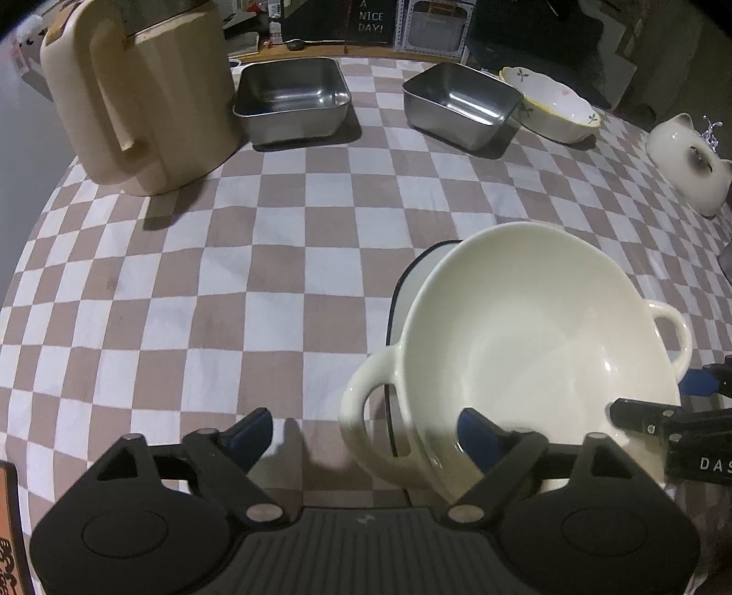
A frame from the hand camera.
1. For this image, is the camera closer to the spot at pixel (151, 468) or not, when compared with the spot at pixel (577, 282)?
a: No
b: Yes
b
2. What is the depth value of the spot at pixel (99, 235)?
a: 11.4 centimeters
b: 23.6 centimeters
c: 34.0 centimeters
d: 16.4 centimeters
b
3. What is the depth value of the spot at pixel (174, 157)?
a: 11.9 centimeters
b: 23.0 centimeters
b
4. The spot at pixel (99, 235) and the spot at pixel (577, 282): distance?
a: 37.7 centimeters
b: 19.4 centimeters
a
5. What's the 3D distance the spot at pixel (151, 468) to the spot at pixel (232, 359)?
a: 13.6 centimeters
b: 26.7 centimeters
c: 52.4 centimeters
a
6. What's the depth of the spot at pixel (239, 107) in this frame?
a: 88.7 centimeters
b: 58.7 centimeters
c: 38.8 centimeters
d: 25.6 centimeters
d
